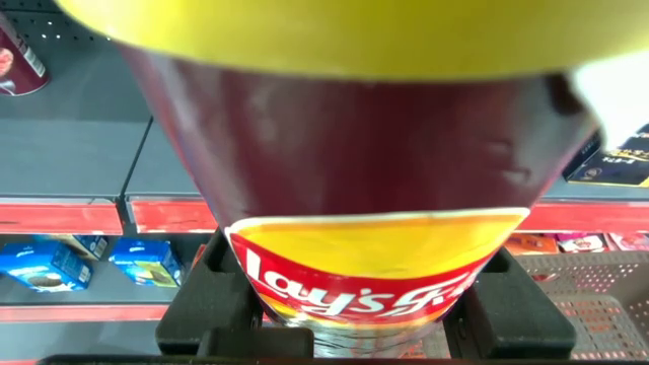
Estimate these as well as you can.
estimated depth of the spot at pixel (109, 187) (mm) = 370
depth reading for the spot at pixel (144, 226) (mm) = 361
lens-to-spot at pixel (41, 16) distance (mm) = 448
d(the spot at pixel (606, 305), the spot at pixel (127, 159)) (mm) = 631
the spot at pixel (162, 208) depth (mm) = 358
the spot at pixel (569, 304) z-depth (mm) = 431
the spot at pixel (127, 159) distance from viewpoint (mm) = 393
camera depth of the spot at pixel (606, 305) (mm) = 429
